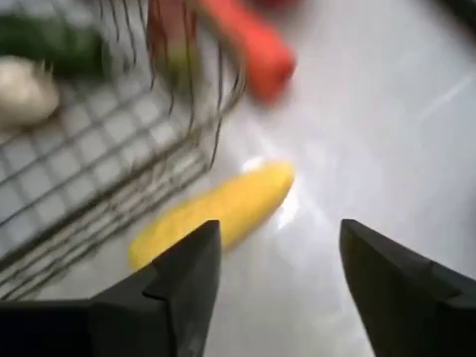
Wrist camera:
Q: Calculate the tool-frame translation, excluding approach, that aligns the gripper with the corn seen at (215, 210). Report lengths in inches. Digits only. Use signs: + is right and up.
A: [-1.3, -1.5]
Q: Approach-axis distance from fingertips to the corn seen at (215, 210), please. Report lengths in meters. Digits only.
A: 0.094
